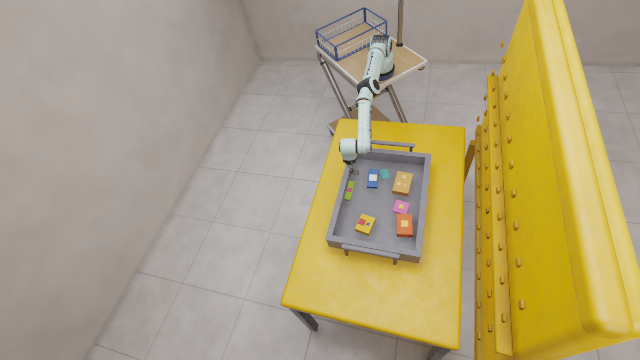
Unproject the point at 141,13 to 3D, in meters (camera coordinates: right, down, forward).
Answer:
(-1.327, -1.238, 2.355)

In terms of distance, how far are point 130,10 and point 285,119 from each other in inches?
62.63

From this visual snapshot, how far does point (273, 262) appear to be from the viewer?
2.458m

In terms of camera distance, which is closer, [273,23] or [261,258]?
[261,258]

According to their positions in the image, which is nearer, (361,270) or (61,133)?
(361,270)

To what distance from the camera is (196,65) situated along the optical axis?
298.1 cm

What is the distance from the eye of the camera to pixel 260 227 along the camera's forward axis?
2659 mm

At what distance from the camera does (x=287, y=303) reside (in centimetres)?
154.8

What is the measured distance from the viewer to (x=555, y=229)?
0.816 metres

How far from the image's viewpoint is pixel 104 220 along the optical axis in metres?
2.274

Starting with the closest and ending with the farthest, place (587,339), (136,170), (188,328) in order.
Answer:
(587,339) → (188,328) → (136,170)

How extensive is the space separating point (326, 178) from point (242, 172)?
4.443ft

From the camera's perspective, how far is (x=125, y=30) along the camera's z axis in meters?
2.249

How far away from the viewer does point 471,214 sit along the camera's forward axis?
95.16 inches

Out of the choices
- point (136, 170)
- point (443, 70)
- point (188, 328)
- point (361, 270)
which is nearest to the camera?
point (361, 270)

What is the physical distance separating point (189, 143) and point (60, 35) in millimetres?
1294

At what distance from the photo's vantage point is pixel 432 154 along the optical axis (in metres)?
1.916

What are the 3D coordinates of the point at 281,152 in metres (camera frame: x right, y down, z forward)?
(-0.378, -0.270, 3.111)

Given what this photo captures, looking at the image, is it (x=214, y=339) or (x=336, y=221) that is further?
(x=214, y=339)

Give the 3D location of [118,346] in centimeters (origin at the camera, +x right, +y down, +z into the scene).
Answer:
(-145.2, 120.0, 228.2)

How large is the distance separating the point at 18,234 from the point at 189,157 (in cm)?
143.7

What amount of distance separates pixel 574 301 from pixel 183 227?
2742 millimetres

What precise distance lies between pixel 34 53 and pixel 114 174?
866 millimetres
